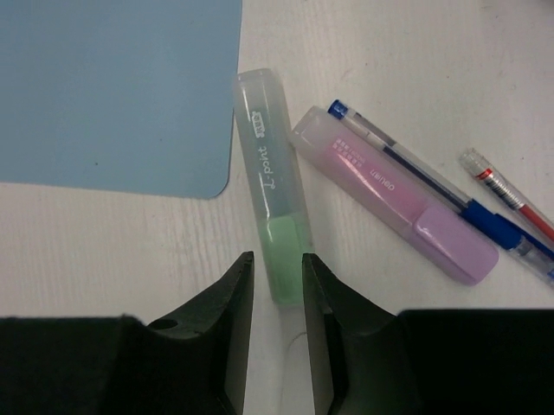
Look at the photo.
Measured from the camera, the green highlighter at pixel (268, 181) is 166mm away.
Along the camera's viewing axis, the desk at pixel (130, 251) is 185mm out.
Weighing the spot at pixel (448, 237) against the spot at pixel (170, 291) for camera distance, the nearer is the spot at pixel (448, 237).
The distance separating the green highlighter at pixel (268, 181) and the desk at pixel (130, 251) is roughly 87mm.
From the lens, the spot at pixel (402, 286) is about 176mm away.
